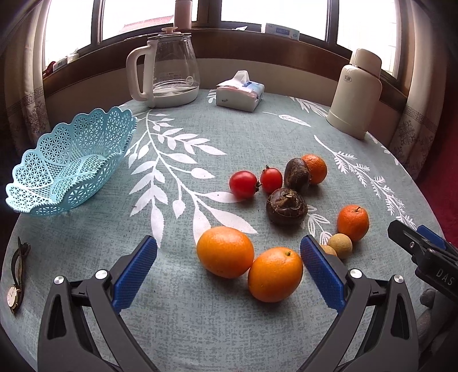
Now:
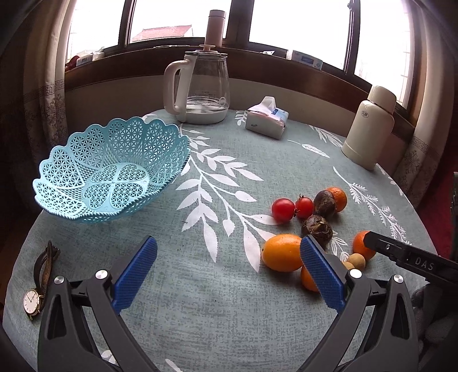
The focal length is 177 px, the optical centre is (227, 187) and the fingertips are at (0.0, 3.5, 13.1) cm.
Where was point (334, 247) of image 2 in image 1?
[311, 227]
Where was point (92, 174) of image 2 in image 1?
[60, 171]
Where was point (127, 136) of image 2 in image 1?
[90, 129]
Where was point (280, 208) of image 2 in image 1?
[238, 182]
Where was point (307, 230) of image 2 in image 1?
[271, 207]
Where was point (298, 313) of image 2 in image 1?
[255, 312]
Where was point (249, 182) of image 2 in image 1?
[209, 157]
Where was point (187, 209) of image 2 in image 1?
[139, 192]
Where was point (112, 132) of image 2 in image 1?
[76, 127]
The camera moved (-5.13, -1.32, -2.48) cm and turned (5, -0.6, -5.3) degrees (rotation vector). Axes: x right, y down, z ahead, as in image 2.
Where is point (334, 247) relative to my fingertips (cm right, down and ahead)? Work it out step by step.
Match in image 1: (311, 227)
Lens distortion: too large to triangulate
Depth by eye ≈ 18.4 cm
Right of the camera ≈ 13.5 cm
Down from the camera ≈ 7.6 cm
From the fingertips = (right, down, depth) - fingertips = (13.5, 7.6, 18.4) - (0.0, 3.5, 13.1) = (13.5, 4.1, 5.3) cm
Would closing now pinch that exact spot? no
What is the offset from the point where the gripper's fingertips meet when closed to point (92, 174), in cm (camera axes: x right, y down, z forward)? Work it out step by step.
Match in image 1: (60, 171)
Lens distortion: too large to triangulate
Depth by eye ≈ 21.0 cm
Right of the camera ≈ -20.6 cm
Down from the camera ≈ -2.0 cm
From the fingertips = (right, down, depth) - fingertips = (-20.6, -2.0, 21.0) - (0.0, 3.5, 13.1) = (-20.6, -5.5, 7.9) cm
Would closing now pinch that exact spot? no
